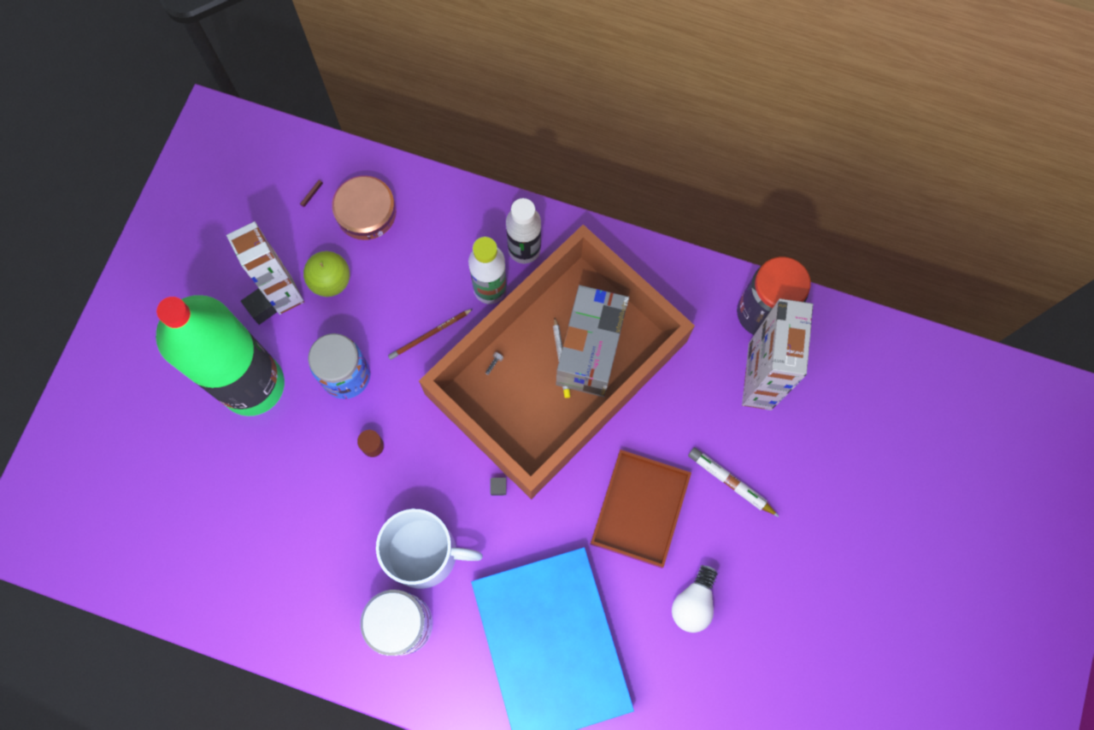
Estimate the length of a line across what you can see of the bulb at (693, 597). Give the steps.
True span: about 7.4 cm
Edges: (690, 632), (697, 571)
Span in pixels = sqrt((697 - 690)^2 + (632 - 571)^2) = 61 px
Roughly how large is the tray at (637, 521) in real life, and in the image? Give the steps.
True span: about 12.9 cm
Edges: (626, 556), (656, 461)
Span in pixels = sqrt((656 - 626)^2 + (556 - 461)^2) = 100 px
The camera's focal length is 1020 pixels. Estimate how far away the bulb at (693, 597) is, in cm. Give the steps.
Depth = focal length * true span / span in pixels = 1020 * 7.4 / 61 = 123.7 cm
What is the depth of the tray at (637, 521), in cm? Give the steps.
Depth = focal length * true span / span in pixels = 1020 * 12.9 / 100 = 131.6 cm
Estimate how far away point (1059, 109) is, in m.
1.334
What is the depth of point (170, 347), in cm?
110.9
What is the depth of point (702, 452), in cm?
133.4
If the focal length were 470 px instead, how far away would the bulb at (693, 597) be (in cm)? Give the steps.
Depth = focal length * true span / span in pixels = 470 * 7.4 / 61 = 57.0 cm
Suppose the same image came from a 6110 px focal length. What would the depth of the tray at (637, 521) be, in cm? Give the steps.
Depth = focal length * true span / span in pixels = 6110 * 12.9 / 100 = 788.2 cm
